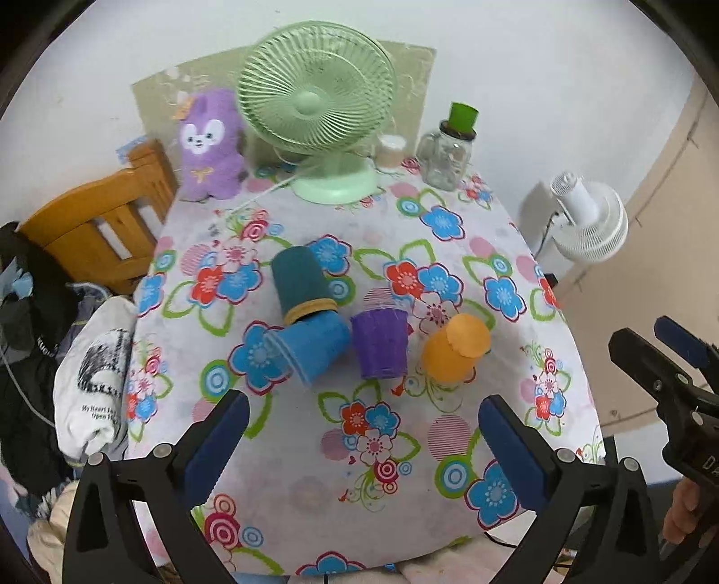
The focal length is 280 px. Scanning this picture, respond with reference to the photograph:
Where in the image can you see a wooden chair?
(103,216)

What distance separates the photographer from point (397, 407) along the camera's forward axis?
31.3 cm

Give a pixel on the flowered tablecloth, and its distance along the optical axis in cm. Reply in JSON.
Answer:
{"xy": [449, 279], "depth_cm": 40.6}

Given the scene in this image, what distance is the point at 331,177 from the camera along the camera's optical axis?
1.548 feet

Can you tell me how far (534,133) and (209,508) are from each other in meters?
1.009

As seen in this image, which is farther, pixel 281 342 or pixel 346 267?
pixel 346 267

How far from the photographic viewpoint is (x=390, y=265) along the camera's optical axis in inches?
16.11

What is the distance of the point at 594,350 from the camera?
102.6 centimetres

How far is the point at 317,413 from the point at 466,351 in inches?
7.06

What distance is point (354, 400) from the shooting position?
31.4cm

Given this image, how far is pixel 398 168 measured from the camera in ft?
1.753

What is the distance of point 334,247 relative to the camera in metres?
0.418

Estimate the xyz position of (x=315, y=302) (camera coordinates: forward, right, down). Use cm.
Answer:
(30.6, -5.2, -1.2)

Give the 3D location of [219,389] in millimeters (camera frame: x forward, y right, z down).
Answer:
(303, -178, 96)

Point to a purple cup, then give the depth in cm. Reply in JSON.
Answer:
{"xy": [380, 344], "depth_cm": 28.8}

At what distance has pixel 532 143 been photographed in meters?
0.551

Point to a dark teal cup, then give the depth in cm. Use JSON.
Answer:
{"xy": [299, 283], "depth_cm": 32.0}

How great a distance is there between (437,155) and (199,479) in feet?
1.843

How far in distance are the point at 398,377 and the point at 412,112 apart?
1.752ft

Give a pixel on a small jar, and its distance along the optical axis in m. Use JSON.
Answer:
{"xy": [389, 151], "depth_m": 0.482}

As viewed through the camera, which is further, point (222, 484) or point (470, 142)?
point (470, 142)

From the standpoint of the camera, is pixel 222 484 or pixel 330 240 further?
pixel 330 240

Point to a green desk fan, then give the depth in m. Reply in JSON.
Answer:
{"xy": [319, 112], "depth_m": 0.274}
